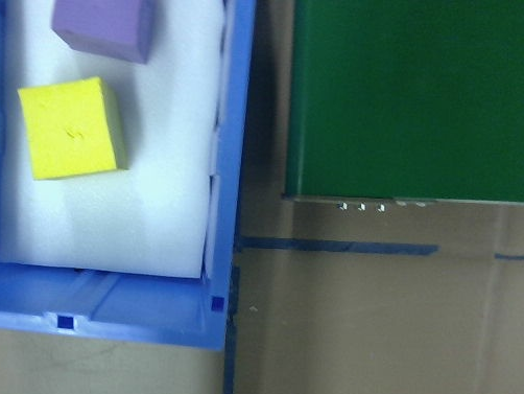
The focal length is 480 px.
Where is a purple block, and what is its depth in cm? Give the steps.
Location: (102, 23)
Opposite edges: (54, 31), (151, 31)
Apparent span = 151 - 54 = 97 px
True span ≈ 7.1 cm
Depth = focal length * true span / apparent span = 480 * 7.1 / 97 = 35.1 cm
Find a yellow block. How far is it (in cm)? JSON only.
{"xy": [71, 128], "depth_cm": 33.8}
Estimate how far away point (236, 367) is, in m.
0.454
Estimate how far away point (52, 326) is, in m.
0.305
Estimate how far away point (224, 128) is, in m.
0.293
